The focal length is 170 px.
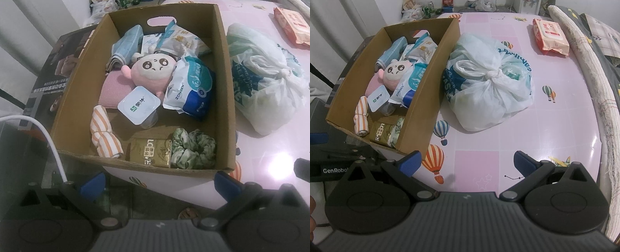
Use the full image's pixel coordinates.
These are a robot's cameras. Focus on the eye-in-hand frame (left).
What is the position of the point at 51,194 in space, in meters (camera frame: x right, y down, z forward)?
(-0.058, 0.037, 0.076)

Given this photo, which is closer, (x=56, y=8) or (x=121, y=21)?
(x=121, y=21)

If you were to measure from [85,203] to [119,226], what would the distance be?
25 millimetres

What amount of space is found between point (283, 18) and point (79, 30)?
86.1 cm

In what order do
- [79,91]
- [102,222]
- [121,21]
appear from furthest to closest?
1. [121,21]
2. [79,91]
3. [102,222]

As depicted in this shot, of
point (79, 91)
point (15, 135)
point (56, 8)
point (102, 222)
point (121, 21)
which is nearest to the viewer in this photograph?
point (102, 222)

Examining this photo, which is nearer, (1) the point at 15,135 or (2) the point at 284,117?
(2) the point at 284,117

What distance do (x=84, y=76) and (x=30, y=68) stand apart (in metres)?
1.085

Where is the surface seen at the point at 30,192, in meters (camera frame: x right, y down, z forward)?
(-0.070, 0.036, 0.071)

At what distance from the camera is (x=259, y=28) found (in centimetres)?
39.7

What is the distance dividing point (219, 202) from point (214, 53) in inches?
12.46

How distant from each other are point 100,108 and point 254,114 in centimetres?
30.7

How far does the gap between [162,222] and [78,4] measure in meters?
1.763

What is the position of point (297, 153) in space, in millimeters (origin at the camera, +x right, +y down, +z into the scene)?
(278, 51, 243)

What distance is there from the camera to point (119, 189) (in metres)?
0.847

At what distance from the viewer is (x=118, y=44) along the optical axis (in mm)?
409

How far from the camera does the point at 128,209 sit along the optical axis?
80.2 cm

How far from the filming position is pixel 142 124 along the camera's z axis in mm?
321

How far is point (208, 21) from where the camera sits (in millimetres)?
344

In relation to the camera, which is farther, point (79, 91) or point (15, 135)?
point (15, 135)

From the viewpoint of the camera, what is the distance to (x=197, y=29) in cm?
37.7

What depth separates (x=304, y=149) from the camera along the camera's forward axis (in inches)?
9.54

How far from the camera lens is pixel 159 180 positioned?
0.331 metres
